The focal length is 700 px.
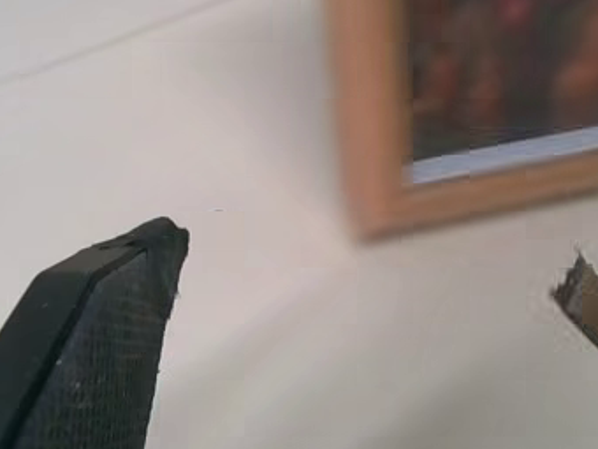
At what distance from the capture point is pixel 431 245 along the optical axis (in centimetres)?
20.9

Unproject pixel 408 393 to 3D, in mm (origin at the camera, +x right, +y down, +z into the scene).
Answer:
(28, 42, 175)

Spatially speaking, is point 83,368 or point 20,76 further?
point 20,76

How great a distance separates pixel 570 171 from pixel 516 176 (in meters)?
0.019

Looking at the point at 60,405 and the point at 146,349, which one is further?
the point at 146,349

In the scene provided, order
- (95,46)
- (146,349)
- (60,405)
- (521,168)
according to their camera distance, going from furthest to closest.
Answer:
(95,46), (521,168), (146,349), (60,405)

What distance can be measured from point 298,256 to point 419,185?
0.042m

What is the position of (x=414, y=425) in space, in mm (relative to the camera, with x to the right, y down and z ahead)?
(28, 48, 167)

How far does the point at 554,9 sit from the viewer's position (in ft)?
0.611

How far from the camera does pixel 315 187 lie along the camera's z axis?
22.4cm

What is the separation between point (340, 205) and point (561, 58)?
0.263 ft

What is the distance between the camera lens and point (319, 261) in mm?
207

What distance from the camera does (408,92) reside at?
0.191m

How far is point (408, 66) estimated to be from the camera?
7.37 inches

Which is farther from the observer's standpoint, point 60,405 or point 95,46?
point 95,46

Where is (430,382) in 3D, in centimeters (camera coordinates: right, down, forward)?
(3.3, 4.0, 17.7)

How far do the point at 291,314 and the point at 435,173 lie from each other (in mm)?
59

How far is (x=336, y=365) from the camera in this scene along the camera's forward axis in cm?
18.4

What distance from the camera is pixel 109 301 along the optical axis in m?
0.079

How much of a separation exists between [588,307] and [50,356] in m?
0.059

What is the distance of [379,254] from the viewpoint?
0.208 m

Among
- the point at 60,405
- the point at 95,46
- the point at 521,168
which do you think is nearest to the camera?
the point at 60,405

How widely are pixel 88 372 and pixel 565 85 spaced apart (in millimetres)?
170
